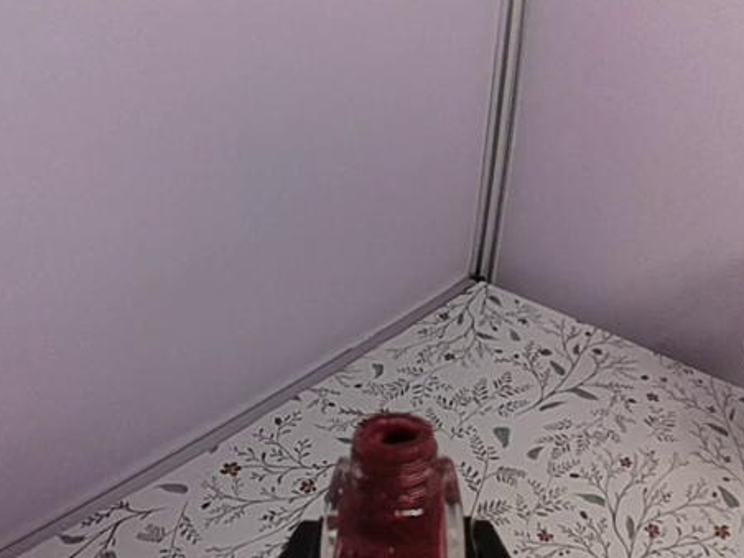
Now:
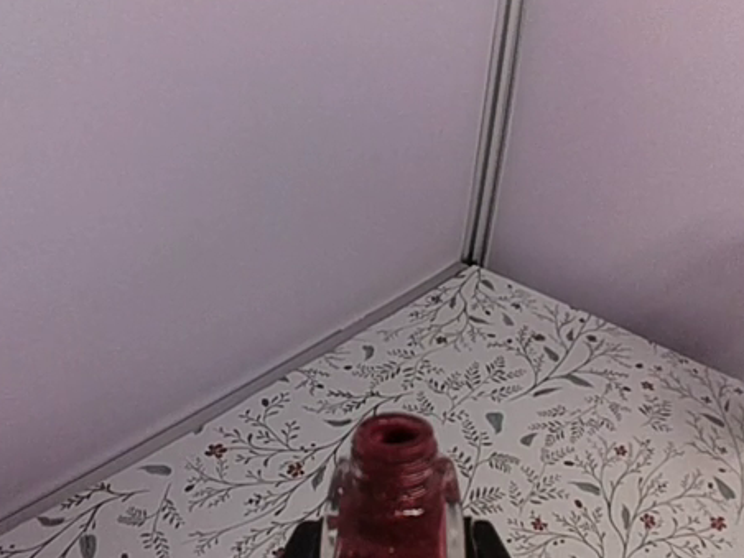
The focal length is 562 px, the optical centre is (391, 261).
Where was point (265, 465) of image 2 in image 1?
[279, 482]
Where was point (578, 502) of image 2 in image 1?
[583, 513]
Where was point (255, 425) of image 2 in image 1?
[269, 443]
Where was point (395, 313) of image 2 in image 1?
[404, 331]
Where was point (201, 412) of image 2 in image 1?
[216, 431]
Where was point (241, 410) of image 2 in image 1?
[254, 429]
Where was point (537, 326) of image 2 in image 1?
[543, 341]
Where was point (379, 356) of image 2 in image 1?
[388, 374]
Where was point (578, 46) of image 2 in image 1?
[578, 64]
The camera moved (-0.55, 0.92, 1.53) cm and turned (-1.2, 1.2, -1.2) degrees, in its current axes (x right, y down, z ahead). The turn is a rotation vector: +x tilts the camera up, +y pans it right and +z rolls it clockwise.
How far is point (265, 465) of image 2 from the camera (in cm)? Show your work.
Same point in image 1: (279, 482)
Lens distortion: too large to triangulate
Depth by eye ~ 46.6 cm
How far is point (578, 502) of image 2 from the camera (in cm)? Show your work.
Same point in image 1: (583, 513)
Lens distortion: too large to triangulate
Depth by eye ~ 45.1 cm
